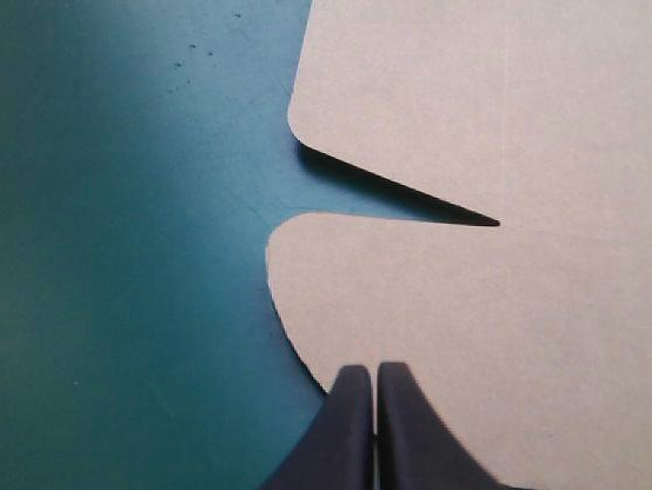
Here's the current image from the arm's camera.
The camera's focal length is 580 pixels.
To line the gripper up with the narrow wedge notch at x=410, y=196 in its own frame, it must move 0.5 cm up.
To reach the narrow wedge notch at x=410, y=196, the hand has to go right.
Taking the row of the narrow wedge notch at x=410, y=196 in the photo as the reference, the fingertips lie below it.
